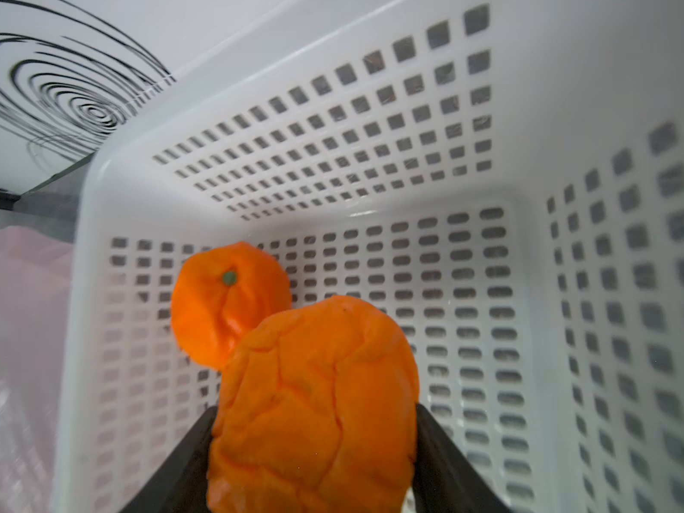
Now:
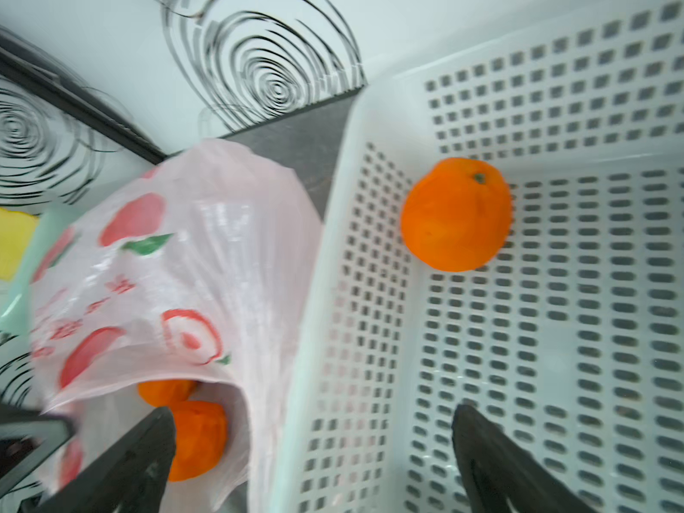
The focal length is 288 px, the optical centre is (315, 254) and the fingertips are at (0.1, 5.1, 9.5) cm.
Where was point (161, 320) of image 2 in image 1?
out of view
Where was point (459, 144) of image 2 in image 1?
[242, 203]
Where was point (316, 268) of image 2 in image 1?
[59, 436]
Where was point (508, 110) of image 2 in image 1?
[262, 174]
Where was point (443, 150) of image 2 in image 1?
[230, 208]
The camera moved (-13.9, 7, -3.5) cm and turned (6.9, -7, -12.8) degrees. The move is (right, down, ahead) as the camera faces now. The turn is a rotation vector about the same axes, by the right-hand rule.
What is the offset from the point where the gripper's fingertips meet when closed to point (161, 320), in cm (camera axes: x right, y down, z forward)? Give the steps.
Same point in image 1: out of view, so can't triangulate
Depth by eye ≈ 22.7 cm
Right of the camera ≈ -12.1 cm
Down from the camera ≈ 4.8 cm
From the fingertips = (right, down, depth) - fingertips = (-12.1, 4.8, 22.7) - (0.1, 5.1, 9.5) = (-12.2, -0.3, 13.2) cm
Between the fingers? no
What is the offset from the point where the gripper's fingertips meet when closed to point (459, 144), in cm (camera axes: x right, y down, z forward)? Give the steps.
Same point in image 1: (242, 203)
Lens distortion: small
Without the rotation = (242, 203) rotated by (-6.9, 7, 12.8) degrees = (288, 228)
Parallax in x = 288 - 459 = -171 px
Pixels from centre = 288 - 315 = -27 px
Depth = (focal length · move right - pixels from centre · move ahead) / parallax = (288 · (-13.9) - (-27) · (-3.5)) / (-171) = (-4003.2 - 94.5) / (-171) = -4097.7 / (-171) = 24.0 cm
Right of the camera ≈ 12.1 cm
Down from the camera ≈ -8.6 cm
From the fingertips = (right, down, depth) - fingertips = (12.1, -8.6, 24.0) - (0.1, 5.1, 9.5) = (12.0, -13.7, 14.5) cm
Between the fingers? no
